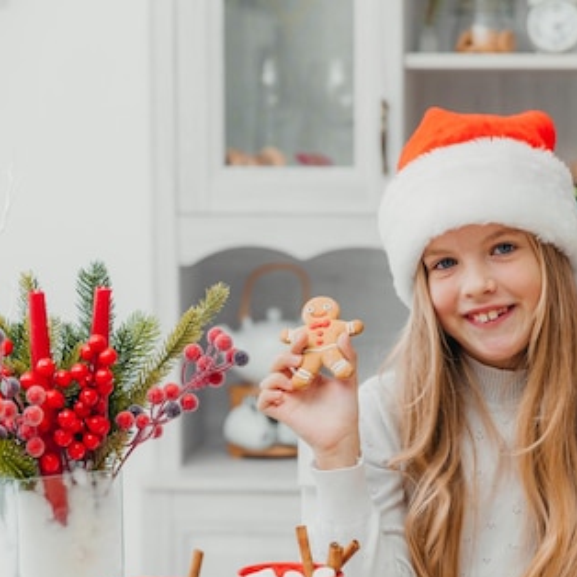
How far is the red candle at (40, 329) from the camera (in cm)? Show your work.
Endpoints: (36, 289), (40, 361)
True size ≈ 6.3 cm
Apparent size = sqrt((40 - 36)^2 + (361 - 289)^2) = 72 px
Focal length ≈ 1500 px
Depth = focal length * true size / apparent size = 1500 * 6.3 / 72 = 131.2 cm
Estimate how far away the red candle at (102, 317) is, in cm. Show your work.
Endpoints: (104, 286), (99, 338)
True size ≈ 4.7 cm
Apparent size = sqrt((104 - 99)^2 + (338 - 286)^2) = 52 px
Depth = focal length * true size / apparent size = 1500 * 4.7 / 52 = 135.6 cm
